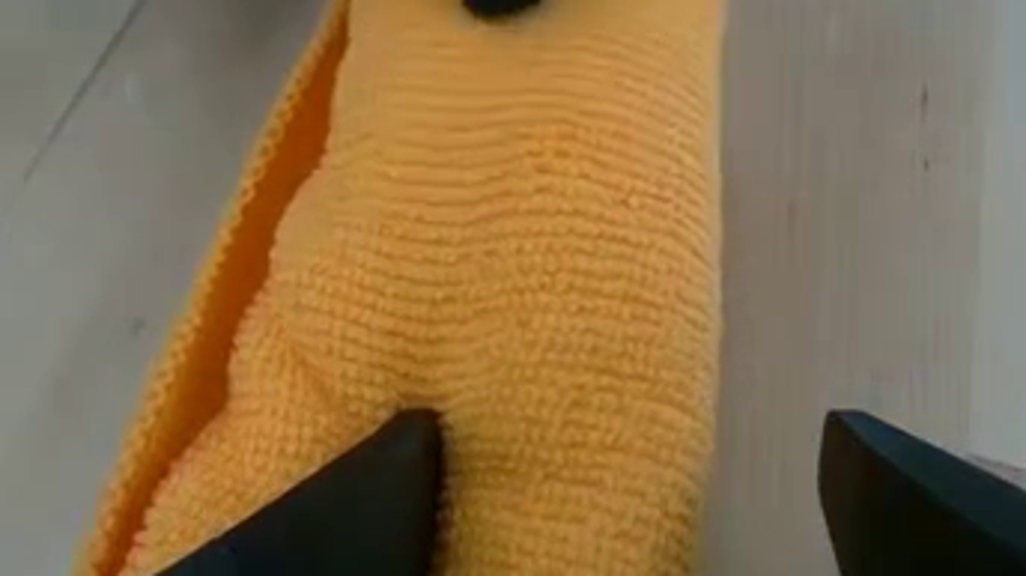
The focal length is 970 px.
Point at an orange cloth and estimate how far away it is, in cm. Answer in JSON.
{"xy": [460, 267], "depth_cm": 10.6}
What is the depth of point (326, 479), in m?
0.09
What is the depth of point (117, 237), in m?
0.12
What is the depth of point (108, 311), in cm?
11.5
